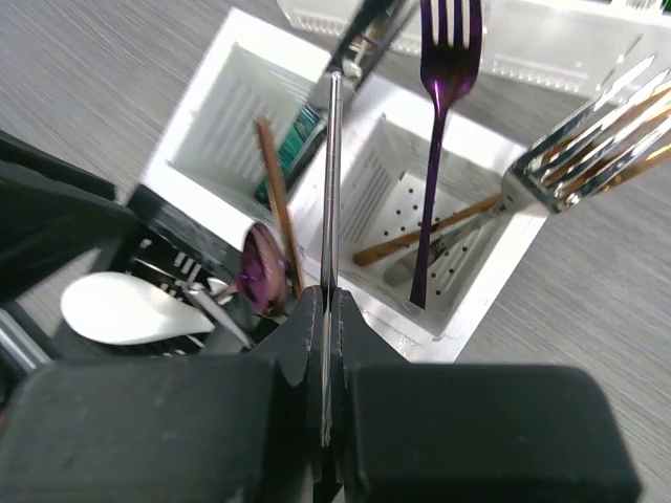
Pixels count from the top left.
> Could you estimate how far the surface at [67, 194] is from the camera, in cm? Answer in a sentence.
As far as I can tell, the surface at [67, 194] is 17.1 cm from the camera.
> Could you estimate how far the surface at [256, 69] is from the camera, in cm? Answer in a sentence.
As far as I can tell, the surface at [256, 69] is 22.6 cm from the camera.
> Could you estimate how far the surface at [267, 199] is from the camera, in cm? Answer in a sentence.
As far as I can tell, the surface at [267, 199] is 29.3 cm from the camera.
